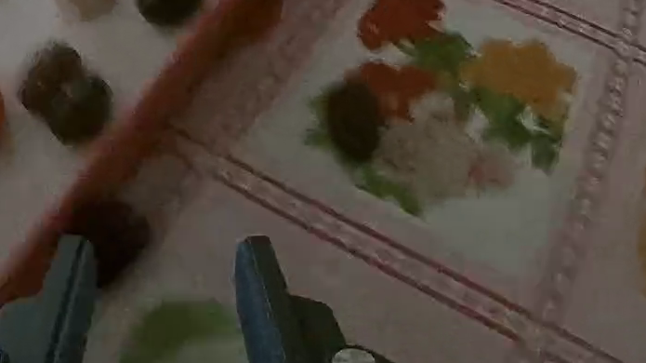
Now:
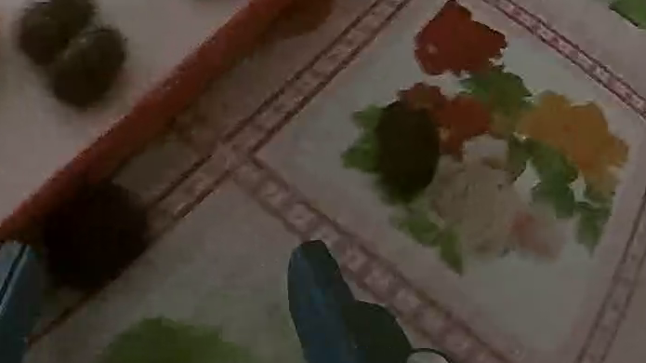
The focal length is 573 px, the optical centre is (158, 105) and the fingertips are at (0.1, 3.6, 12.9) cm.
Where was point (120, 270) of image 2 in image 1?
[131, 267]
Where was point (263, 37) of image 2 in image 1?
[221, 53]
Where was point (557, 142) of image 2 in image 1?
[502, 83]
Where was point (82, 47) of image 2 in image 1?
[72, 95]
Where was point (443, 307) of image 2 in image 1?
[409, 249]
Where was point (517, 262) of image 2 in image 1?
[475, 198]
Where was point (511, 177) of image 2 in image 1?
[461, 124]
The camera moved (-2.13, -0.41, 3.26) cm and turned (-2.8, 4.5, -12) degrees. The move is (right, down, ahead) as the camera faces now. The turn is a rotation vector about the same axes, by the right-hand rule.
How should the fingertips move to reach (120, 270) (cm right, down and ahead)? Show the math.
In image 1: (131, 267)
Lens distortion: small
Corrected for the turn = (131, 267) rotated by (2.8, -4.5, 12) degrees = (56, 225)
Parallax in x = 56 − 120 = -64 px
Pixels from centre = 56 − 158 = -102 px
Depth = (focal length × move right − pixels from centre × move ahead) / parallax = (573 × (-2.13) − (-102) × 3.26) / (-64) = (-1220.49 − (-332.52)) / (-64) = -887.97 / (-64) = 13.9 cm
Right of the camera = (x − centre x) × depth / focal length = (120 − 158) × 13.9 / 573 = -0.9 cm
Down from the camera = (y − centre y) × depth / focal length = (270 − 105) × 13.9 / 573 = 4.0 cm
From the fingertips = (right, down, depth) − fingertips = (-0.9, 4.0, 13.9) − (0.1, 3.6, 12.9) = (-1.0, 0.4, 1.0) cm
If I closed now, would that point be between the fingertips? maybe
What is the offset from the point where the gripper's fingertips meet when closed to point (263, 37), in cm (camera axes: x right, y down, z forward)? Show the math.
In image 1: (221, 53)
Lens distortion: small
Corrected for the turn = (221, 53) rotated by (2.8, -4.5, 12) degrees = (189, 35)
Parallax in x = 189 − 263 = -74 px
Pixels from centre = 189 − 158 = 31 px
Depth = (focal length × move right − pixels from centre × move ahead) / parallax = (573 × (-2.13) − 31 × 3.26) / (-74) = (-1220.49 − 101.06) / (-74) = -1321.55 / (-74) = 17.9 cm
Right of the camera = (x − centre x) × depth / focal length = (263 − 158) × 17.9 / 573 = 3.3 cm
Down from the camera = (y − centre y) × depth / focal length = (37 − 105) × 17.9 / 573 = -2.1 cm
From the fingertips = (right, down, depth) − fingertips = (3.3, -2.1, 17.9) − (0.1, 3.6, 12.9) = (3.2, -5.7, 5.0) cm
If I closed now, would that point be between the fingertips? no
